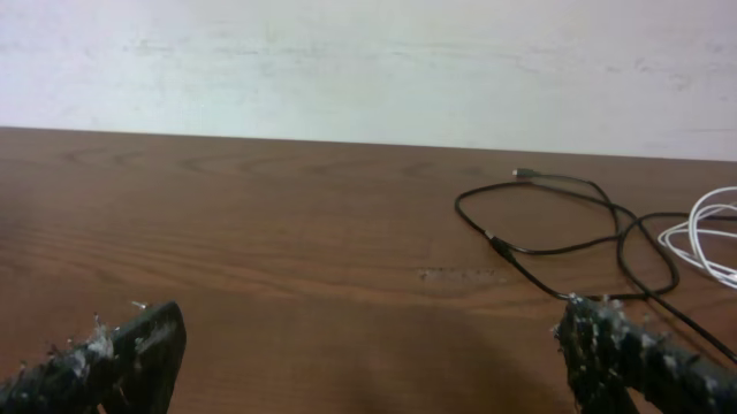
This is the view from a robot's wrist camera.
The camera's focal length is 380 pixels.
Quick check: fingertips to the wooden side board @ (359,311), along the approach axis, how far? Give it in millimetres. 180
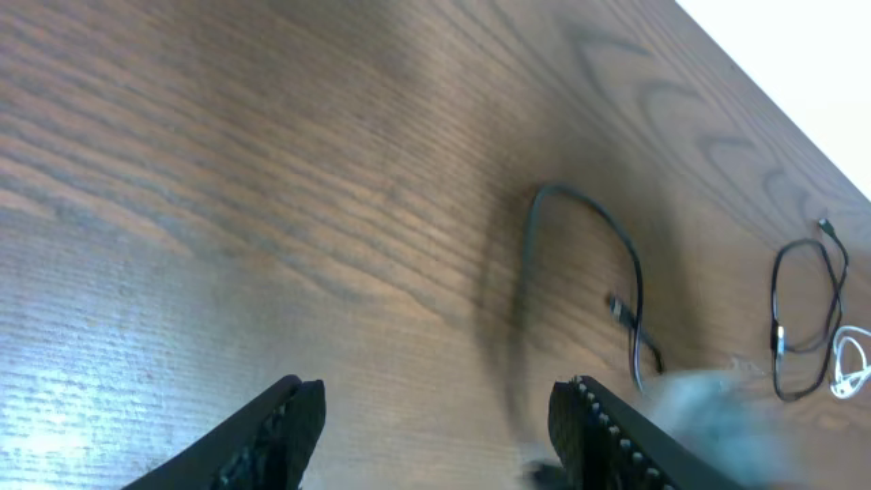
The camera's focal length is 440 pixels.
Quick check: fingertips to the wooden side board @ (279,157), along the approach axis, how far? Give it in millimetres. 175
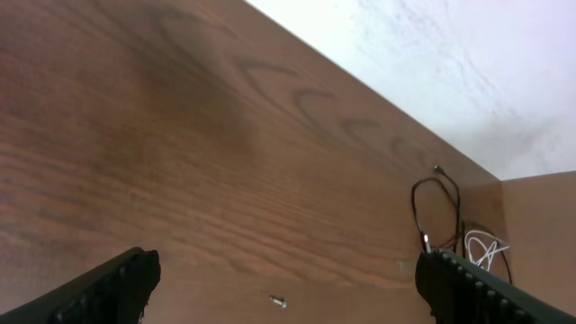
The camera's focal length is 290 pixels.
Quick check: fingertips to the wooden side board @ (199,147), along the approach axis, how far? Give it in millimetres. 224
